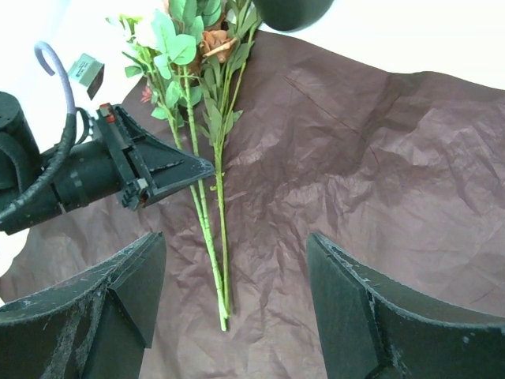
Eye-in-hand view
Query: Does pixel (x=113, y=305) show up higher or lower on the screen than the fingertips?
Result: lower
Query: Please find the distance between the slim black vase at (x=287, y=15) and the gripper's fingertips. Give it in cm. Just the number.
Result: 34.2
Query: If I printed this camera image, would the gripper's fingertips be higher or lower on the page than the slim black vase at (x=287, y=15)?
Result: lower
